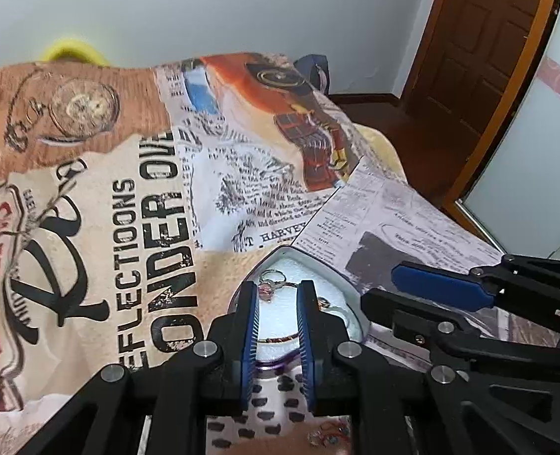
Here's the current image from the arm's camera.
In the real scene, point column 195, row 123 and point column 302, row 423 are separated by 421 mm, point to point.
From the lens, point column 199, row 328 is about 217 mm away.
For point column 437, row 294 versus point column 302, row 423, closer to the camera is point column 437, row 294.
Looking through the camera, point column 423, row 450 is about 54 mm away.
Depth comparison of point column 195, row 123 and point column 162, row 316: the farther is point column 195, row 123.
